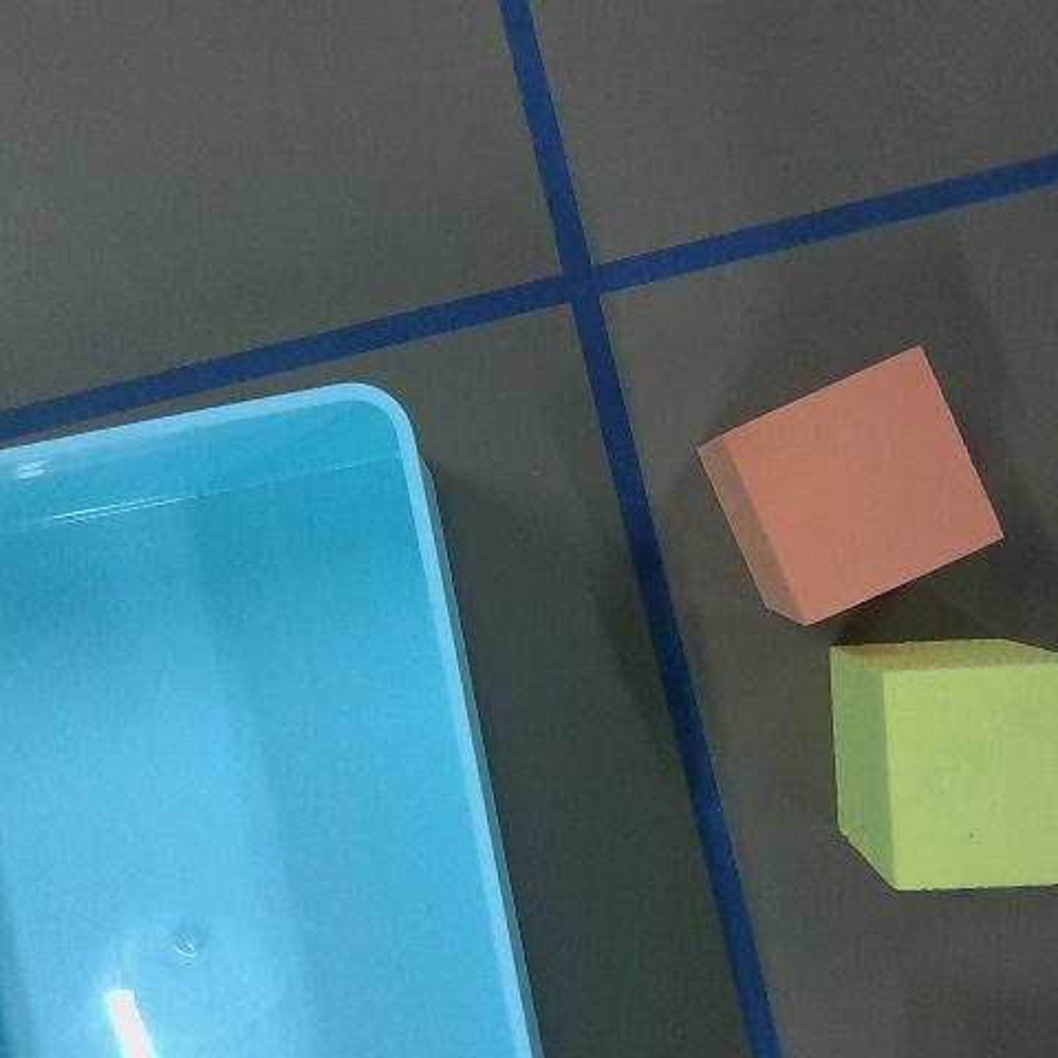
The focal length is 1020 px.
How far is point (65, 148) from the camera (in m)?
0.357
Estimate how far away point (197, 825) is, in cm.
36.0
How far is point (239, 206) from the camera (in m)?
0.357
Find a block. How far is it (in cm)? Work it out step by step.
Position in the image: (847, 490)
Edge pixels: (808, 397), (893, 588)
Size in pixels = sqrt((893 - 808)^2 + (588 - 397)^2) = 209 px
Real size: about 6.1 cm
Distance = focal length * real size / size in pixels = 1020 * 6.1 / 209 = 29.8 cm
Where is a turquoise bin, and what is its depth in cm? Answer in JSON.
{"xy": [166, 803], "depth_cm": 36.0}
